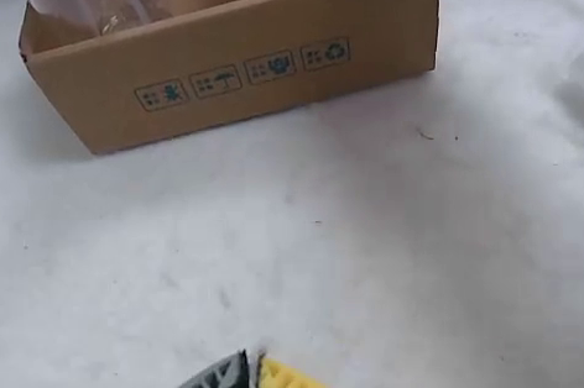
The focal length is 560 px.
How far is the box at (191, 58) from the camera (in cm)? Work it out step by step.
Actual span ≈ 17.9 cm
Opposite edges: (21, 58), (434, 58)
Span in the image = 434 − 21 = 413 px
Depth = focal length × actual span ÷ span in the image = 560 × 17.9 ÷ 413 = 24.3 cm
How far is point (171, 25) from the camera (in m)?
0.229
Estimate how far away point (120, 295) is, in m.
0.238
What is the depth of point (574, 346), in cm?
18.1
